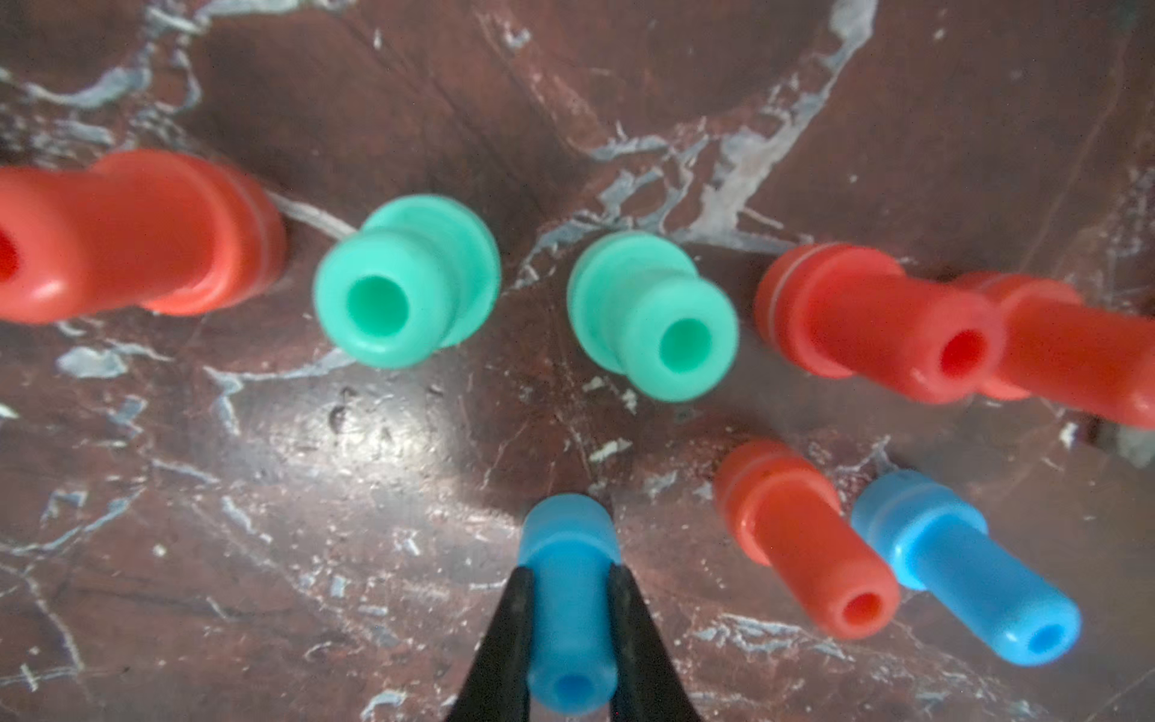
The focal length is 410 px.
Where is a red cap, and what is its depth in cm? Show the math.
Position in the image: (776, 500)
Edge pixels: (776, 570), (839, 507)
Apparent size = sqrt((839 - 776)^2 + (570 - 507)^2) = 89 px
True size ≈ 1.9 cm
Distance = focal length * true size / apparent size = 410 * 1.9 / 89 = 8.8 cm
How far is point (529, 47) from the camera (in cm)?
7.8
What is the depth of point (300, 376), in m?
0.09
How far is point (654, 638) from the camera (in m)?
0.07
